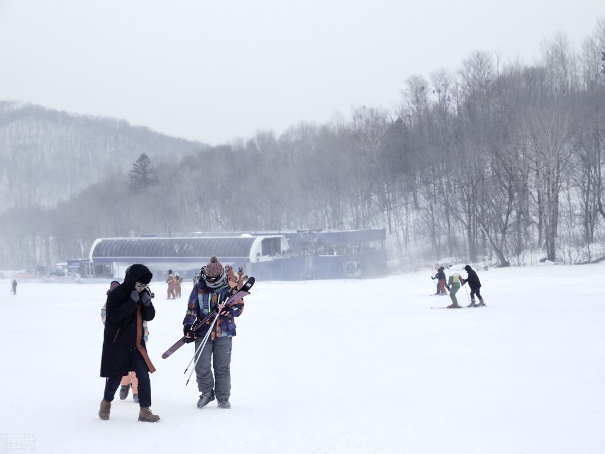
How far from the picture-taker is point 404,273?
44990mm

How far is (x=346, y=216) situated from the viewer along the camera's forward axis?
7017cm

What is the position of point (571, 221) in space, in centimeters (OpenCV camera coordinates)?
(2126, -43, 4897)

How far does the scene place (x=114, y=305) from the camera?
6422mm

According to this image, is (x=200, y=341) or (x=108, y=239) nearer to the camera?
(x=200, y=341)

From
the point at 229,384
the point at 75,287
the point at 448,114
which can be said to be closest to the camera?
the point at 229,384

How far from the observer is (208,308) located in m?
7.29

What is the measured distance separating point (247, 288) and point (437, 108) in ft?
194

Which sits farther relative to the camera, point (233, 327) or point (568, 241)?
point (568, 241)

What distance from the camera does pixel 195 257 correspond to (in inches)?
2008

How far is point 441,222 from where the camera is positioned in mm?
61214

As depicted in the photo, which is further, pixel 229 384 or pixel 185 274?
pixel 185 274

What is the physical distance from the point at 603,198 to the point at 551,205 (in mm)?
12068

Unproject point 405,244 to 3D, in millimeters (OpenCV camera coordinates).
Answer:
(10187, 1707, 61531)

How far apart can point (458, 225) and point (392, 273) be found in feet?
35.9

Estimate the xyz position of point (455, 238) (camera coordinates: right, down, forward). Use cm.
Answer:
(1356, 98, 5515)

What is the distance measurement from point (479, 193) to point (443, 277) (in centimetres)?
2721

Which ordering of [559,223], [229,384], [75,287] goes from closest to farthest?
[229,384] < [75,287] < [559,223]

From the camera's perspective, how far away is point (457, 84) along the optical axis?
62830mm

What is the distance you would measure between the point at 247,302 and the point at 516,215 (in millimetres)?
30317

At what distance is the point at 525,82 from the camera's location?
5764 cm

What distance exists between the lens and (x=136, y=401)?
7.62 m

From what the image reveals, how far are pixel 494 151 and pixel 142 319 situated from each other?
45.5 meters
